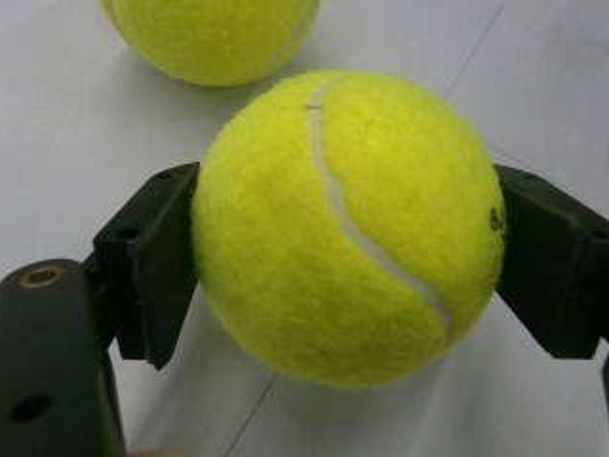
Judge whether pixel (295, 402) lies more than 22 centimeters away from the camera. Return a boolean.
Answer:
False
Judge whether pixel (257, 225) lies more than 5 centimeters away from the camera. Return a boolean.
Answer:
True
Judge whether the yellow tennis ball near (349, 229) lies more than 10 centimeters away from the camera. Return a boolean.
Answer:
False
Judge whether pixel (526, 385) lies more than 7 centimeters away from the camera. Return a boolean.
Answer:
True
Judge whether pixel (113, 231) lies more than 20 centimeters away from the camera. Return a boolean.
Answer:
False
